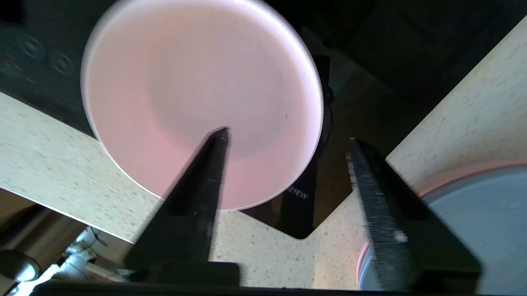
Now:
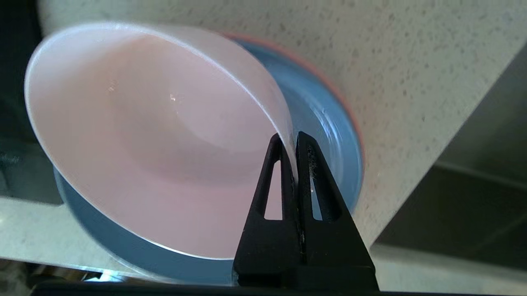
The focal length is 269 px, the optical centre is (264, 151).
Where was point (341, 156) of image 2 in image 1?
out of view
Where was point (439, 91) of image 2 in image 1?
out of view
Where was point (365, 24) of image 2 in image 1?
out of view
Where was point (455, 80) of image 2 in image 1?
out of view
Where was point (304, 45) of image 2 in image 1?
out of view
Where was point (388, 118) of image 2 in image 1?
out of view
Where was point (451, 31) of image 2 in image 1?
out of view
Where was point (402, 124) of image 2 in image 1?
out of view
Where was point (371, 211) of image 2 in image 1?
out of view
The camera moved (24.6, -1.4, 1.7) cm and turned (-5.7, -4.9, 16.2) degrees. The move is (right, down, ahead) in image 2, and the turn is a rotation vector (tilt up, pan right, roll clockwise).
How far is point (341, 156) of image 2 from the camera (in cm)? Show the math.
Same point in image 1: out of view, so can't triangulate
Depth: about 18.9 cm
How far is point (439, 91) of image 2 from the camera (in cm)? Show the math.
Same point in image 1: out of view, so can't triangulate
Depth: about 19.2 cm
